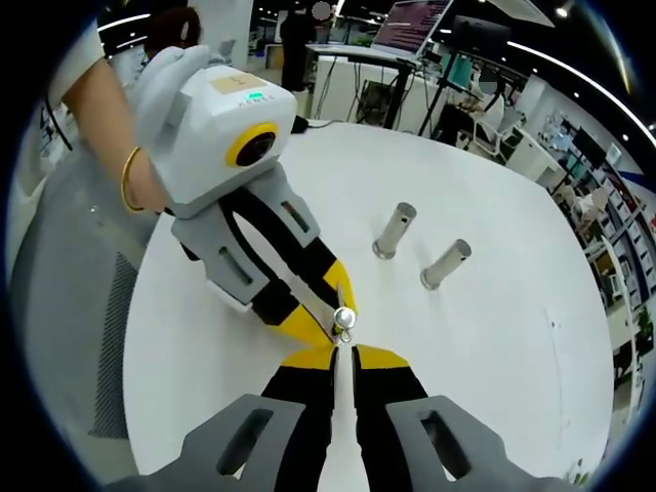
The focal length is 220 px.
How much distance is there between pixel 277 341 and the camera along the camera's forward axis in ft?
0.535

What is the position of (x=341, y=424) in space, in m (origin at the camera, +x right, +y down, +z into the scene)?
(0.003, 0.137, 0.132)

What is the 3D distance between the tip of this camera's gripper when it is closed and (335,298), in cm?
3.7

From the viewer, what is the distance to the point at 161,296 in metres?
0.158

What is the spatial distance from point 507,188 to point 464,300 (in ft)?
1.409

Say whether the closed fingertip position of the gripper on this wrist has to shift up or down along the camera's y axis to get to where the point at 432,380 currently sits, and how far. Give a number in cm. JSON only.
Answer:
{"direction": "down", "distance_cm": 5.8}

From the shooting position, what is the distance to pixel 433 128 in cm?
169.6

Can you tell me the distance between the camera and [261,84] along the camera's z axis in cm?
7.0

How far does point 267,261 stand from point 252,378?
0.359 feet

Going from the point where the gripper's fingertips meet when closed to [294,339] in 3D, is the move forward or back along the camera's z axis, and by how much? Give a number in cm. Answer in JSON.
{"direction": "forward", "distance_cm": 4.1}

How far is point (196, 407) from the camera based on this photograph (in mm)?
113

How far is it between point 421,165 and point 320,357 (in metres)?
0.379

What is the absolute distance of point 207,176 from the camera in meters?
0.078

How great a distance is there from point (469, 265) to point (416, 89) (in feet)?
6.056

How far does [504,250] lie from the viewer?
0.280 metres

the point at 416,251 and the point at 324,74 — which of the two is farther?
the point at 324,74

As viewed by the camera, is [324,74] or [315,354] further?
[324,74]

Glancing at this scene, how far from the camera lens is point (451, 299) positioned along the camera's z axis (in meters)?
0.213

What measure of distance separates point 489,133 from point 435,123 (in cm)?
59.8

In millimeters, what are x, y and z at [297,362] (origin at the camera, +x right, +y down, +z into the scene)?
(-18, 49, 85)

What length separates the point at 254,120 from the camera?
0.069m

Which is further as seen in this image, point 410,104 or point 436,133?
point 436,133

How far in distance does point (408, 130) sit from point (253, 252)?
2.061m

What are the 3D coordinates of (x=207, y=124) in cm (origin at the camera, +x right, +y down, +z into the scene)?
(-4.6, -4.4, 5.6)

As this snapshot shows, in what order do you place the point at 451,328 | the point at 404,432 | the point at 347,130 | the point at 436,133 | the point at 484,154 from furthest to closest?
the point at 484,154
the point at 436,133
the point at 347,130
the point at 451,328
the point at 404,432

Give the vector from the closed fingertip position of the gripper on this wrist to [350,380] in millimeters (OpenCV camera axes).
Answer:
(6, 44, 29)

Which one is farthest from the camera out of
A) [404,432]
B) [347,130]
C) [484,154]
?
[484,154]
